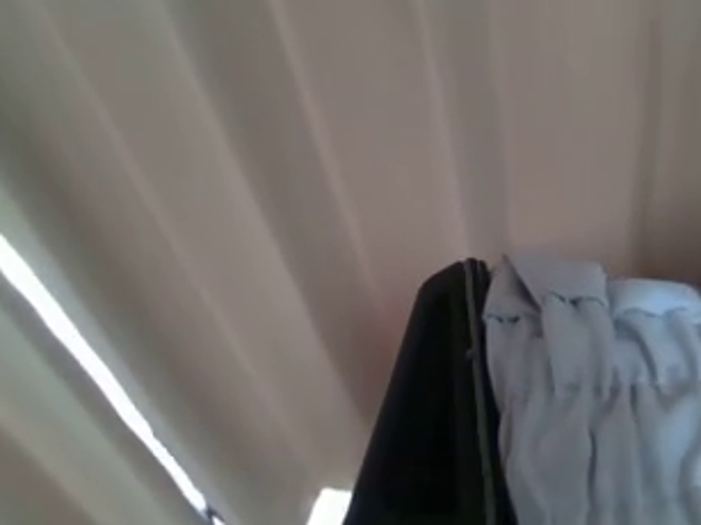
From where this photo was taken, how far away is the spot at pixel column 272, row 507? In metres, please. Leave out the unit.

0.985

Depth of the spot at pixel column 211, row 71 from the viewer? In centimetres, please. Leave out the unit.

59.6

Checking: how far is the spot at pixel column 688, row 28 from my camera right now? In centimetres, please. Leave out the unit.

74.2

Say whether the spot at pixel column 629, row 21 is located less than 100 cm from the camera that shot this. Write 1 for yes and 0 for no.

1

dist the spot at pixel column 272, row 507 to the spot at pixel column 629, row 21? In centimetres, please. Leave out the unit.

72.1

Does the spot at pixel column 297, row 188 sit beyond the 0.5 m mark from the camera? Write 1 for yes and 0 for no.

1

